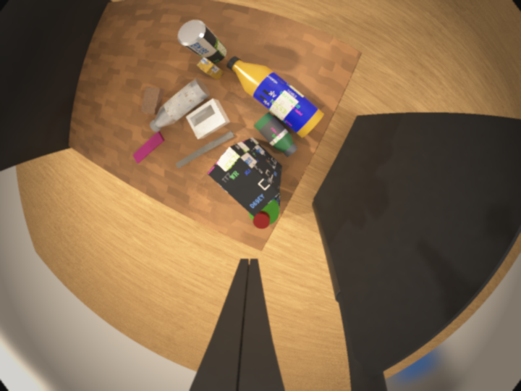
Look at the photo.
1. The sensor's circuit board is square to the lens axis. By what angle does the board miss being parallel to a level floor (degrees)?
22 degrees
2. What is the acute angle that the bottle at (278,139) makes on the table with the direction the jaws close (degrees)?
47 degrees
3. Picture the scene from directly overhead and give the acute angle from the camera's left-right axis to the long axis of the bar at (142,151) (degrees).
30 degrees
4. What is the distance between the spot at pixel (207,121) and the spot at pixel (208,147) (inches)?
2.6 inches
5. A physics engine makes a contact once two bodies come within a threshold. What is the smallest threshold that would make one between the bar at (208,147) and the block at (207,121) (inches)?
0.7 inches
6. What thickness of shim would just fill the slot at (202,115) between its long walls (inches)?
0.9 inches
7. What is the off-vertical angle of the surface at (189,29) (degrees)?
90 degrees
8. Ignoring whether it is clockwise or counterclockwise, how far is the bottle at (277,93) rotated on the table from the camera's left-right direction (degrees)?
40 degrees
